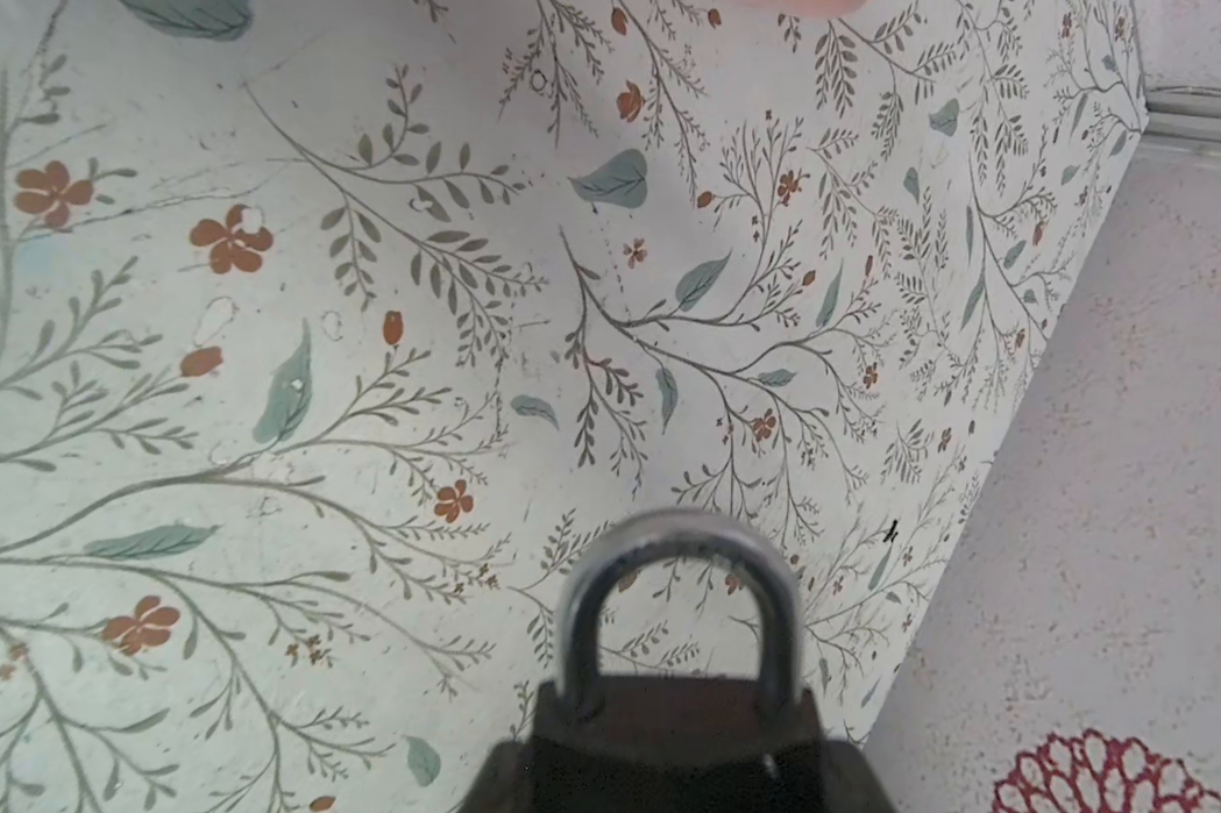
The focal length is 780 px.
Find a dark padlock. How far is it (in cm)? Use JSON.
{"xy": [674, 768], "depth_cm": 8.1}
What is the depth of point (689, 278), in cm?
31.0
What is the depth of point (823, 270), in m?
0.372
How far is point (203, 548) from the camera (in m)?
0.206
